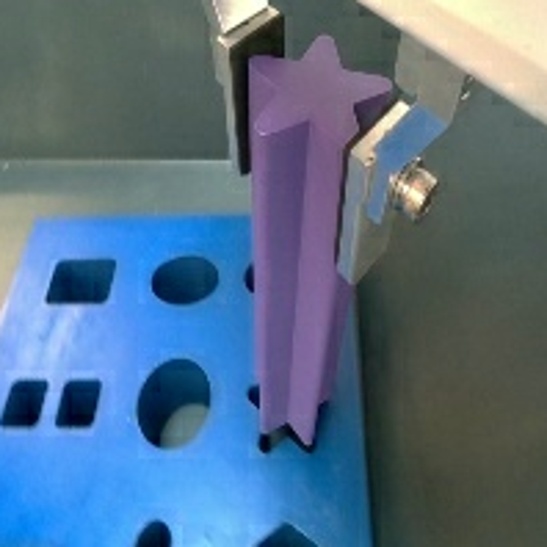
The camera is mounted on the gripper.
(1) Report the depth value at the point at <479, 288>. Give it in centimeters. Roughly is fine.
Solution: Around 25 cm.
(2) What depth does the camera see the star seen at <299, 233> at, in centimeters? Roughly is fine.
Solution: Roughly 15 cm.
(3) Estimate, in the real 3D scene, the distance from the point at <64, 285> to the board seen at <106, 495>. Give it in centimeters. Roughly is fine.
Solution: approx 13 cm
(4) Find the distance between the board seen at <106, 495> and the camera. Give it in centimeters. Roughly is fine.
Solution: 23 cm from the camera.
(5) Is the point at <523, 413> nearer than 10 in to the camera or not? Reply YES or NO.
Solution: YES
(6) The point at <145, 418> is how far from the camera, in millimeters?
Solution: About 261 mm from the camera.
